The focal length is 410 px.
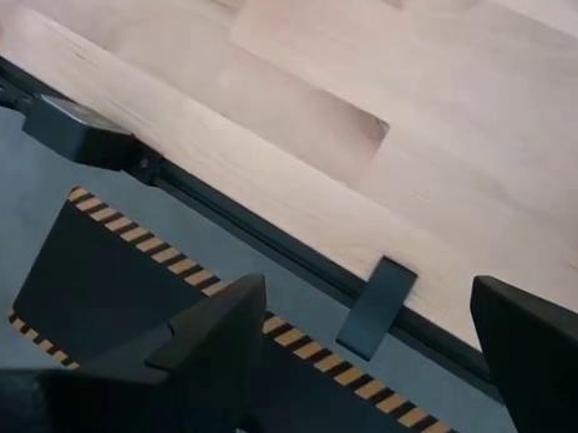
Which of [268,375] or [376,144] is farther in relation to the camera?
[268,375]

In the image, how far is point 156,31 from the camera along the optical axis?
30.1cm

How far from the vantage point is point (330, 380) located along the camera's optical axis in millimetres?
1082

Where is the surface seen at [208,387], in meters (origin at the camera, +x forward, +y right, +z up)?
(0.072, -0.014, -0.030)

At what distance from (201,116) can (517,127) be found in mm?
206

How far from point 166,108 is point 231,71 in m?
0.05

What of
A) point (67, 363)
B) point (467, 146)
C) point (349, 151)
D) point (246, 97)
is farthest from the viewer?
point (67, 363)

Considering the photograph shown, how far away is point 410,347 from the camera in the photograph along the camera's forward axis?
0.781ft

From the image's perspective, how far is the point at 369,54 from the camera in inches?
9.98

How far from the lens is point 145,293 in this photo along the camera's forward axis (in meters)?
1.26

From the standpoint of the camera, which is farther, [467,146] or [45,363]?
[45,363]

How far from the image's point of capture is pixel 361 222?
0.25m

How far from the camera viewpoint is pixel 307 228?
261 millimetres

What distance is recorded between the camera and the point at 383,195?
24.7 cm

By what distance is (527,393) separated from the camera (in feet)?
0.25

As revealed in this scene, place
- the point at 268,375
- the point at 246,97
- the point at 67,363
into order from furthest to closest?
the point at 67,363, the point at 268,375, the point at 246,97

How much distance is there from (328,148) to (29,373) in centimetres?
23.4

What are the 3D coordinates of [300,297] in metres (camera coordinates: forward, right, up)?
(1.133, 0.036, -0.228)

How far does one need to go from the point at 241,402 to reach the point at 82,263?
140.5 centimetres

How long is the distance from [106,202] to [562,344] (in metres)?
1.43

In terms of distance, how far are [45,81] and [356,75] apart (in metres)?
0.24

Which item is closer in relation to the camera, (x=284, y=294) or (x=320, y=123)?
(x=320, y=123)

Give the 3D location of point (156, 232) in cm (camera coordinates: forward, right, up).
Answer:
(128.7, -40.2, -4.8)
